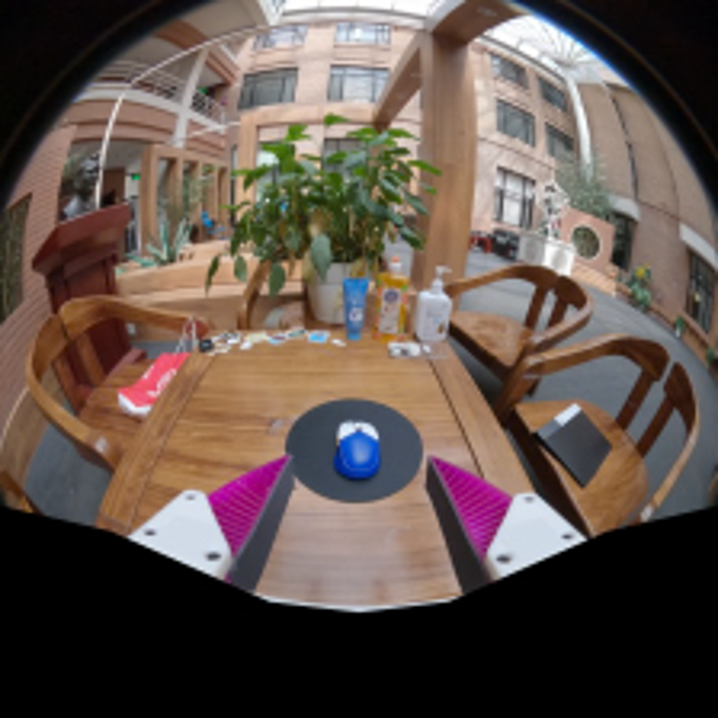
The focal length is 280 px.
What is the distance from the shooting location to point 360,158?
0.794 meters

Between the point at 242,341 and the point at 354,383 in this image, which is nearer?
the point at 354,383

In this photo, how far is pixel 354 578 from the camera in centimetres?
23.6

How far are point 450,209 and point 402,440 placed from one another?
153.8 centimetres

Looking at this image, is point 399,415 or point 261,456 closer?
point 261,456

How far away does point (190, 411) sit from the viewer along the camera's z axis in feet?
1.483

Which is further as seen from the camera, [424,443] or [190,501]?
[424,443]

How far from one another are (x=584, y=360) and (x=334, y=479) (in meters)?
0.909

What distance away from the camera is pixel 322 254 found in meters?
0.892

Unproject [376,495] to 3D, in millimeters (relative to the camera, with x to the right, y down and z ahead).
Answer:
(23, 182, 341)

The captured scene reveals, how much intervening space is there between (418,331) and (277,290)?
58.4 centimetres

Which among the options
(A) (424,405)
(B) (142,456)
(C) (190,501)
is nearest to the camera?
(C) (190,501)

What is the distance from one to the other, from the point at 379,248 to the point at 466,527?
1094mm

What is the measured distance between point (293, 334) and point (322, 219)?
52.8cm

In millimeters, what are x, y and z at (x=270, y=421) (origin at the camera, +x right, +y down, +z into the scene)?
(-151, 108, 455)

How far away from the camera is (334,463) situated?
0.378 meters

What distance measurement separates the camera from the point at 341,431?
0.436m

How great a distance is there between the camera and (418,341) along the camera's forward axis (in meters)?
0.739

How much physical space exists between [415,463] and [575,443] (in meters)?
0.551

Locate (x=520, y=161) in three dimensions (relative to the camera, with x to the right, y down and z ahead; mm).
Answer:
(3789, -4609, 4452)

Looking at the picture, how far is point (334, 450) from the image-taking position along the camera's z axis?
0.408 metres

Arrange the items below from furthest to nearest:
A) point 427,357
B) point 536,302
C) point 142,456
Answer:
point 536,302
point 427,357
point 142,456

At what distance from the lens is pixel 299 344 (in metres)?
0.699
